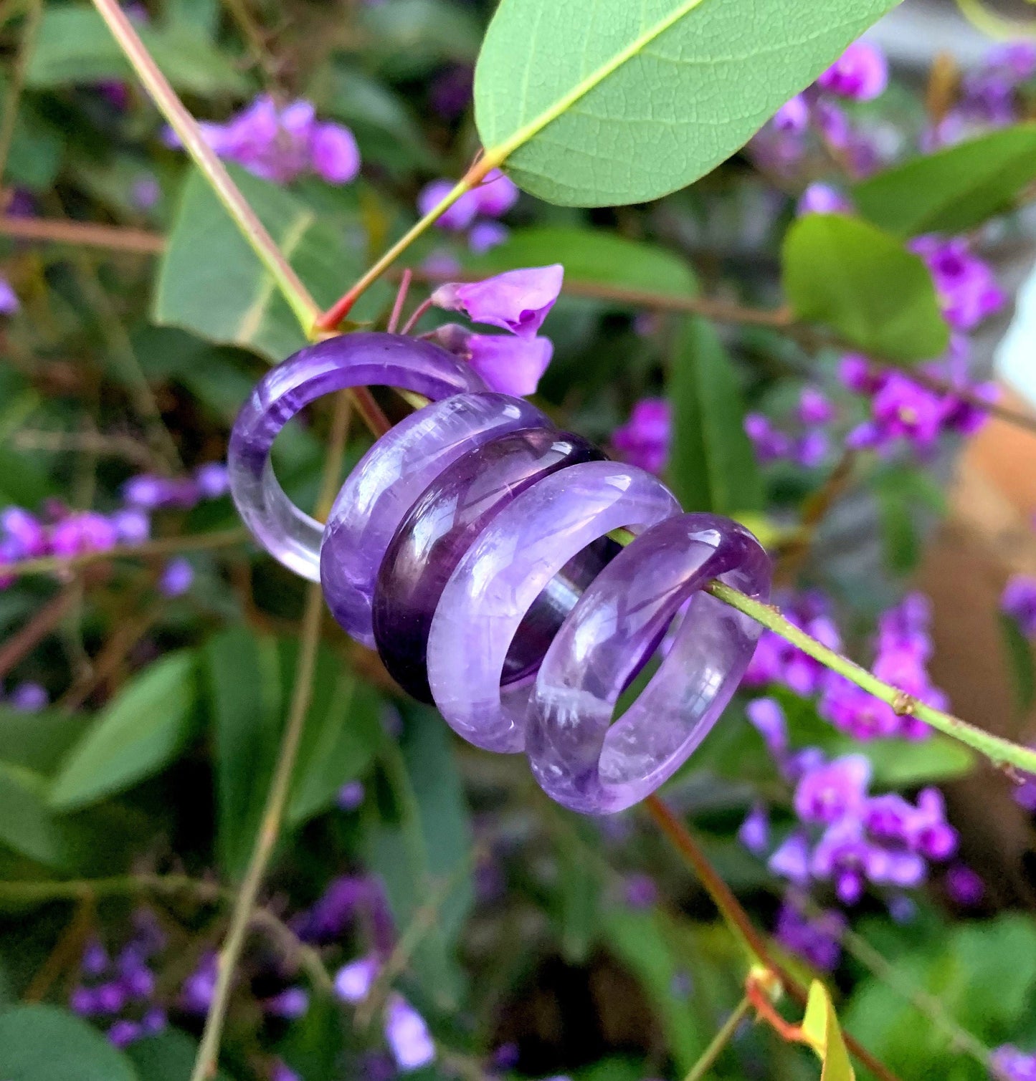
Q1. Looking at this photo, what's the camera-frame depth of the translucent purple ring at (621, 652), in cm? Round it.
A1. Approximately 8 cm

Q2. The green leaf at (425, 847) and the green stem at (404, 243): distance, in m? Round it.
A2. Approximately 0.11 m

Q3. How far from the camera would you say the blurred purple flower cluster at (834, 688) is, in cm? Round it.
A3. Approximately 15 cm

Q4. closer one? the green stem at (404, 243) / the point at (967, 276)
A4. The green stem at (404, 243)

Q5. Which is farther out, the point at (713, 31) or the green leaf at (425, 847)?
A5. The green leaf at (425, 847)

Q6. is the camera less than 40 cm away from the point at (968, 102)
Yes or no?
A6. Yes

